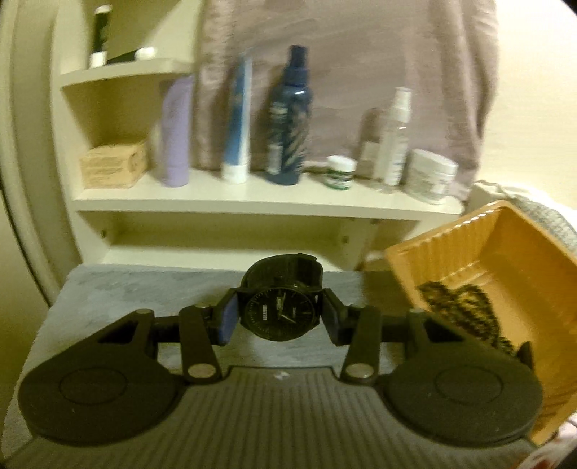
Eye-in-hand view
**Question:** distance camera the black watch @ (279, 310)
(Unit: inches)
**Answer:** 5.1 inches.

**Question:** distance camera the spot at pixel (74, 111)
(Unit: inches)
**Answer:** 7.5 inches.

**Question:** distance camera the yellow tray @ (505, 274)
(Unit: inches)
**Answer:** 10.2 inches.

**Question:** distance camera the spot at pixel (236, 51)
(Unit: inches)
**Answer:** 9.4 inches.

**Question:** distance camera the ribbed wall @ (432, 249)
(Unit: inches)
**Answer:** 11.2 inches.

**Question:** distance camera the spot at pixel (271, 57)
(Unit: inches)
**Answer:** 9.7 inches.

